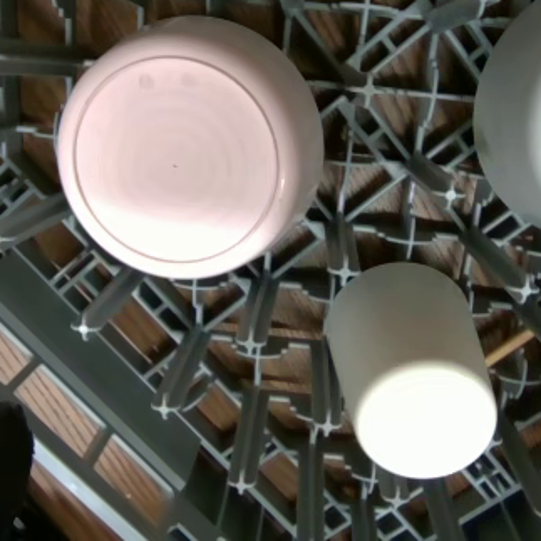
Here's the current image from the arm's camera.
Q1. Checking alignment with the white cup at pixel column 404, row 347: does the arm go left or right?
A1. Right

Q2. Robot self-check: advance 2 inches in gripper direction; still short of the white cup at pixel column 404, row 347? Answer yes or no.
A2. Yes

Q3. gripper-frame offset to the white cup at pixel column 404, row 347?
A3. Right by 1.8 inches / down by 2.4 inches / forward by 4.1 inches

